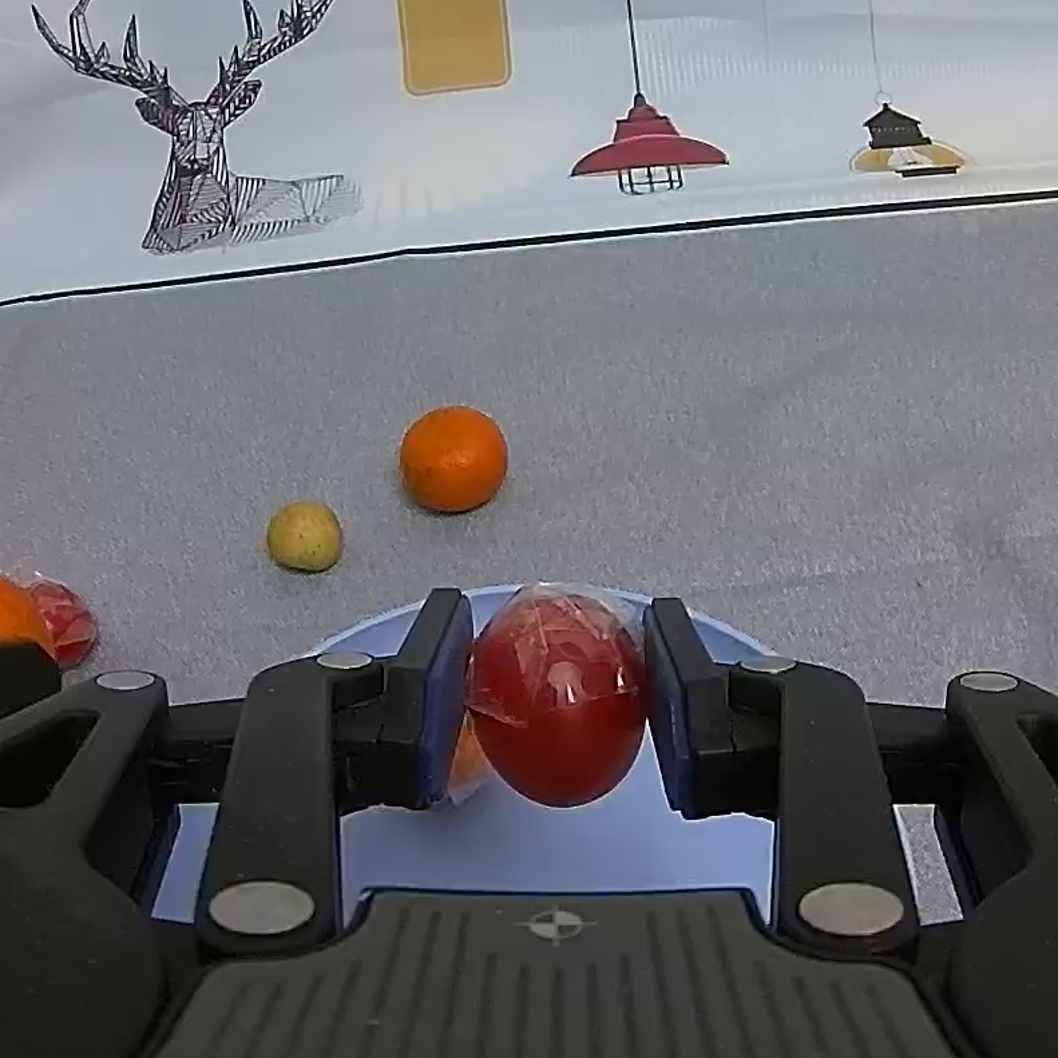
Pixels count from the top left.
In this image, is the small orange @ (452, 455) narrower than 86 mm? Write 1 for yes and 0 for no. 1
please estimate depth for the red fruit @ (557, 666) roughly 126 mm
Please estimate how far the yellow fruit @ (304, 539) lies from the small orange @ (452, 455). roughly 61 mm
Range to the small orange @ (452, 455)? roughly 354 mm
